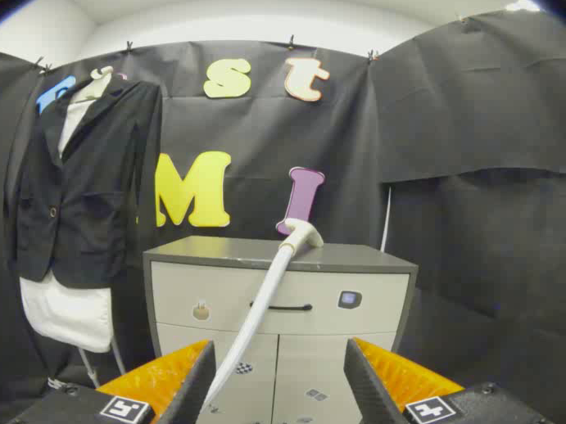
lens-to-dark jacket @ (85, 188) distance: 493 millimeters
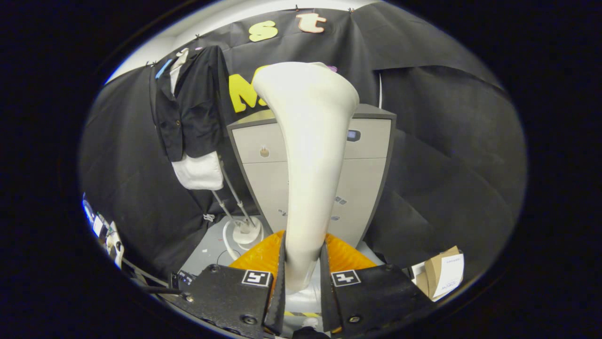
lens-to-dark jacket @ (187, 104) distance: 418 millimeters
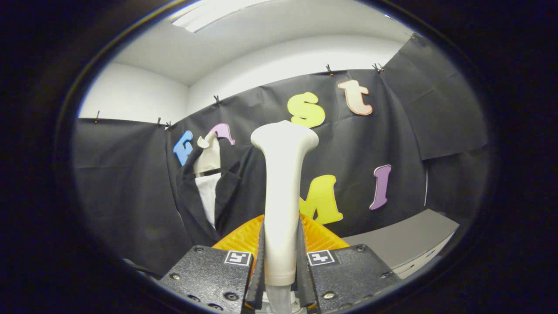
lens-to-point (248, 233) distance: 93 millimeters
